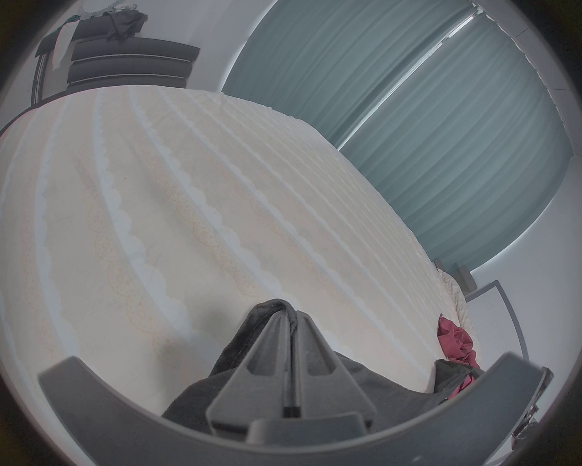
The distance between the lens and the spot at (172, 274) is 9.8 cm.
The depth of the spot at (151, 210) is 11.0 cm.
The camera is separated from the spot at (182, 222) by 12.4 cm.
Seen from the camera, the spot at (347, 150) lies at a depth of 121.6 cm.
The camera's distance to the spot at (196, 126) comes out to 22.3 cm.
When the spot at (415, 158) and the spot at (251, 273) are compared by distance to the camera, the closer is the spot at (251, 273).
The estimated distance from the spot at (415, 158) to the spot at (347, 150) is 56.8 cm.
